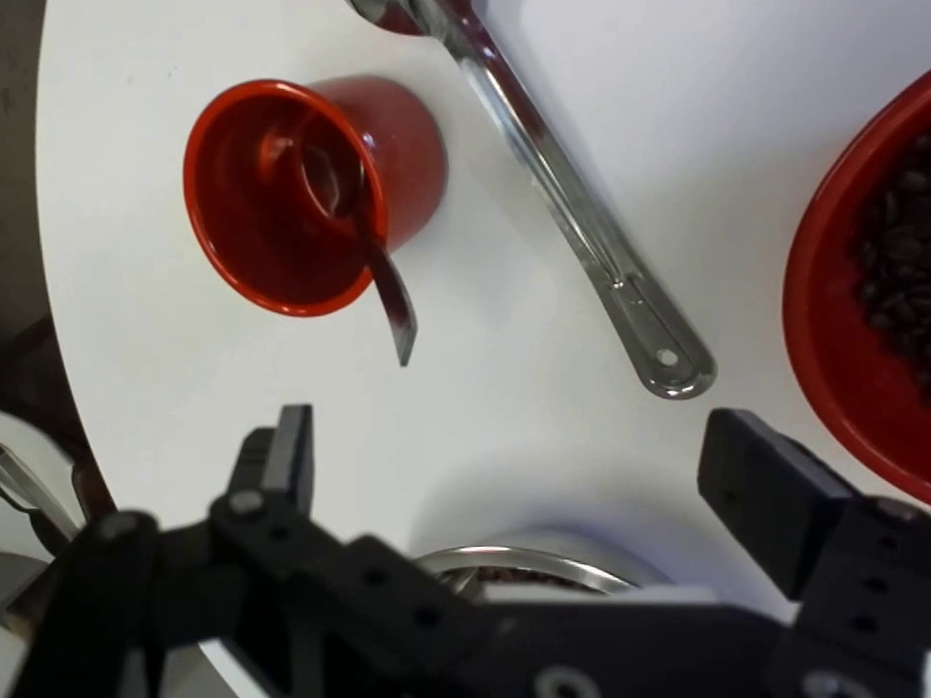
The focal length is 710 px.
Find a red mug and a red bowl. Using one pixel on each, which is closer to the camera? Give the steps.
Red mug: at (299, 146), depth ≈ 33.5 cm
Red bowl: at (924, 444), depth ≈ 24.1 cm
Compare the depths: 24.1 < 33.5
Answer: red bowl
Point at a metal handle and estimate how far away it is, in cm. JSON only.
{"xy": [674, 364], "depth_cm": 30.5}
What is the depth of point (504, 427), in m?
0.365
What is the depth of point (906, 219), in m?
0.237
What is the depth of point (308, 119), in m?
0.321
